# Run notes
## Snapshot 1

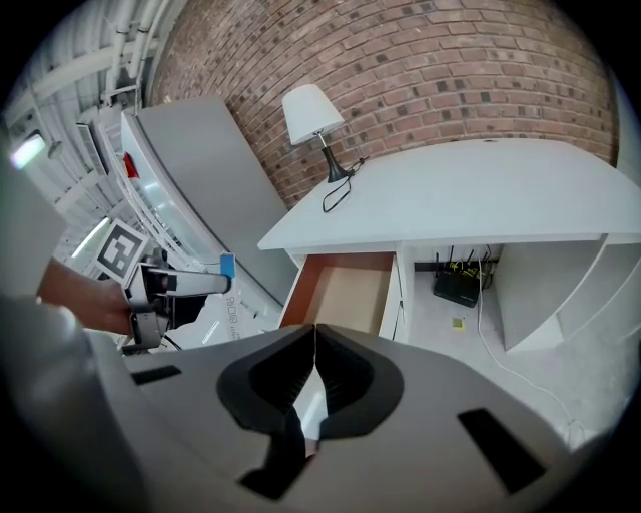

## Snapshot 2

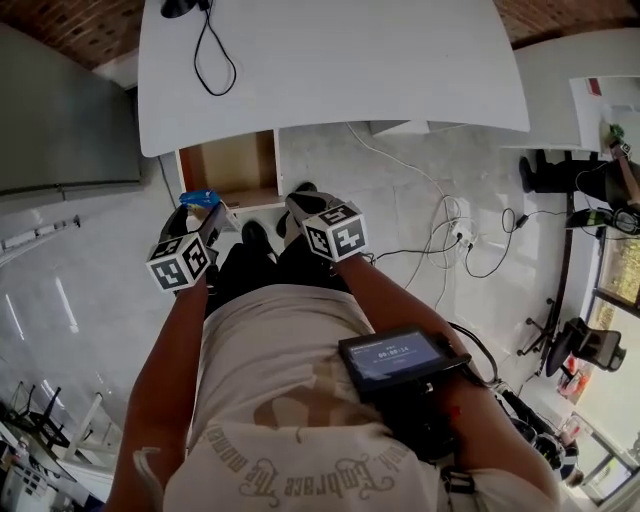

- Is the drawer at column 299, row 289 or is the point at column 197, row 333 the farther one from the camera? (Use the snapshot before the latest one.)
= point at column 197, row 333
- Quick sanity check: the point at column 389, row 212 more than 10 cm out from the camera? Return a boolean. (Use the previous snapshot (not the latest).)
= True
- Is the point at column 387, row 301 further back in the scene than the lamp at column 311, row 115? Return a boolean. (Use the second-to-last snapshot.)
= False
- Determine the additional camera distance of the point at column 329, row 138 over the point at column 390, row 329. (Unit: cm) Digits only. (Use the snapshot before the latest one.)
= 31.9
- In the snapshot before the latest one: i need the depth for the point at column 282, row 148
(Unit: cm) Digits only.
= 77.8
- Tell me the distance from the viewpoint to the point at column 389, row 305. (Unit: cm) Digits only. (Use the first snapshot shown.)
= 30.4
